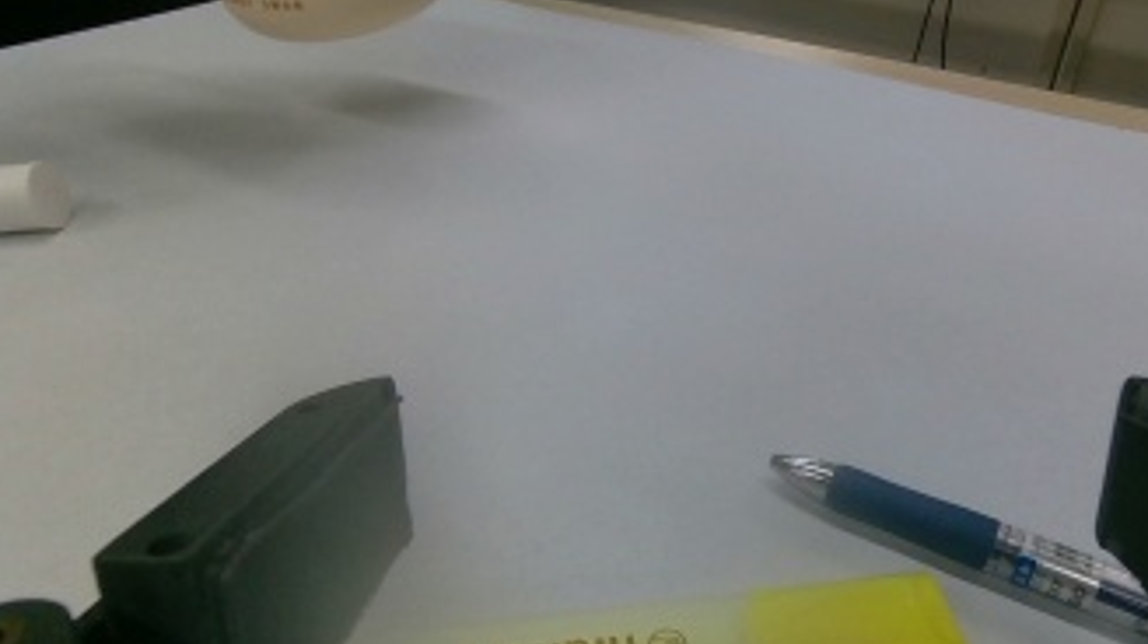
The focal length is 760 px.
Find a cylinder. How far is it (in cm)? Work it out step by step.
Pixel: (1, 197)
Endpoints: (3, 167), (7, 234)
Apparent span = sqrt((7 - 3)^2 + (234 - 167)^2) = 67 px
Actual span: about 2.4 cm
Distance from the camera = focal length * actual span / apparent span = 760 * 2.4 / 67 = 27.2 cm
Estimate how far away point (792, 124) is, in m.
0.374
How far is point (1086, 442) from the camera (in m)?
0.205
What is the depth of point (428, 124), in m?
0.370
